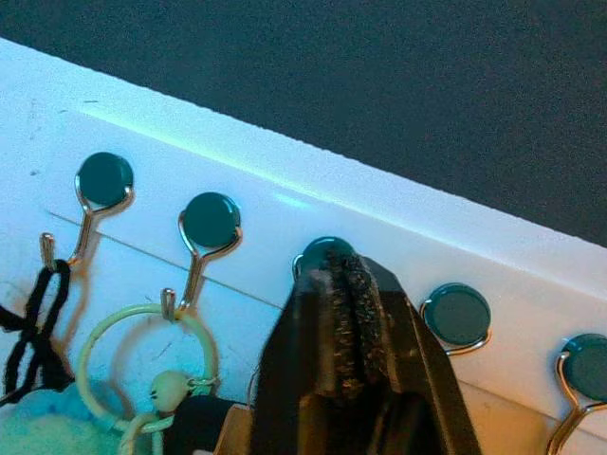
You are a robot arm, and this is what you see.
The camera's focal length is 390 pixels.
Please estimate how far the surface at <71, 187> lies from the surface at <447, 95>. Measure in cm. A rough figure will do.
14cm
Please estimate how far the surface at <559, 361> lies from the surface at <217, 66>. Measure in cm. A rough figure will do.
15cm
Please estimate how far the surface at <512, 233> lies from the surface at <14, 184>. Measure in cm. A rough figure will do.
18cm
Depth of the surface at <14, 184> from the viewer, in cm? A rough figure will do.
14cm
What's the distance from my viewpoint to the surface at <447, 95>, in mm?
134mm
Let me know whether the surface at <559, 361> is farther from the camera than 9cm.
yes
